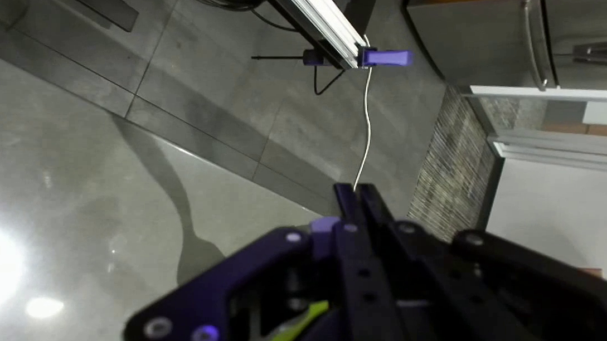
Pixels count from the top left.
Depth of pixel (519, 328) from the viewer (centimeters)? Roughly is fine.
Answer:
The camera is 8cm from pixel (519, 328).
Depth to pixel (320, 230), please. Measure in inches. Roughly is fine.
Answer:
It's about 5in away.
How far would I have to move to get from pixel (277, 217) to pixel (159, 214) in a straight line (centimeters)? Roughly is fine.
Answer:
It's about 13cm.
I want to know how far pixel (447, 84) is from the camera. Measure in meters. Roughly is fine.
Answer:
Close to 2.90m.
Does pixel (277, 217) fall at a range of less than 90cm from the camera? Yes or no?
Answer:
Yes
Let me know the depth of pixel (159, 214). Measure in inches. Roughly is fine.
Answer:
I'd estimate 12in.
